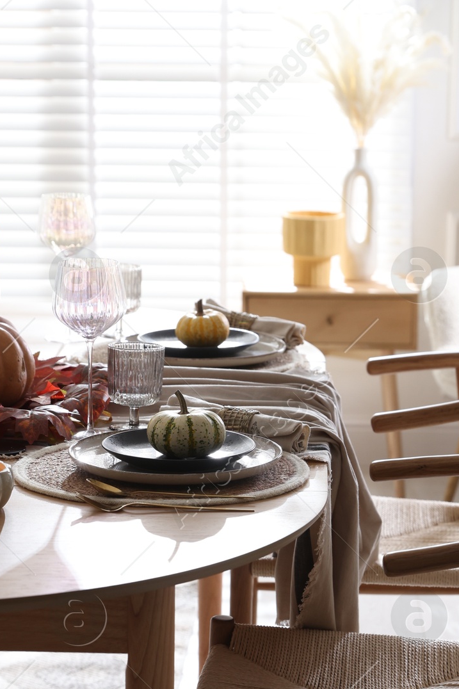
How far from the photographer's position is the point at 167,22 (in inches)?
160

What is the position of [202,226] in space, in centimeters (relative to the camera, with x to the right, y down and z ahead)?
(-8, -35, 413)

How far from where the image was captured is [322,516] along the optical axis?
5.31ft

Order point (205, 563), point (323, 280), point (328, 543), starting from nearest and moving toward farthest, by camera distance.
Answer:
point (205, 563), point (328, 543), point (323, 280)

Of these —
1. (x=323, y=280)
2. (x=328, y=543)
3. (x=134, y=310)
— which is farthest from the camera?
(x=323, y=280)

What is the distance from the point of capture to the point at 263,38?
160 inches

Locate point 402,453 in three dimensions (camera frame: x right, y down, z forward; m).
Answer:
(0.53, 0.33, 4.10)

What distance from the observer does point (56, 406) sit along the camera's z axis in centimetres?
184

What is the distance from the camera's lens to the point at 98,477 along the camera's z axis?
1.54 meters

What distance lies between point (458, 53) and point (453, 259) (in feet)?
1.95

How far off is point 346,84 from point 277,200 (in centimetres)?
46

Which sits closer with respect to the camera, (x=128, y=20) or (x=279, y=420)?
(x=279, y=420)

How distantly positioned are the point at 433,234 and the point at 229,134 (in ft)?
2.22

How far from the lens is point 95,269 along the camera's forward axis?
1755 mm

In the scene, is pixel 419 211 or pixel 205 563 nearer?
pixel 205 563

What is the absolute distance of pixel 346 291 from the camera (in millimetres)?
3624

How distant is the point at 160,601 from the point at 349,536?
1.69ft

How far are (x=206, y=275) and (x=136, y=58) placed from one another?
2.19 feet

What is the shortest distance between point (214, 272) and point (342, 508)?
2.42 m

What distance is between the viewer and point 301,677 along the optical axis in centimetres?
163

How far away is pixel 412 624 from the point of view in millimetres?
2943

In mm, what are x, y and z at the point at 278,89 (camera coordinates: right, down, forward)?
(146, -747, 4070)

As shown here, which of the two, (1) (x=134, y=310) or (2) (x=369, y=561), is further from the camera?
(1) (x=134, y=310)
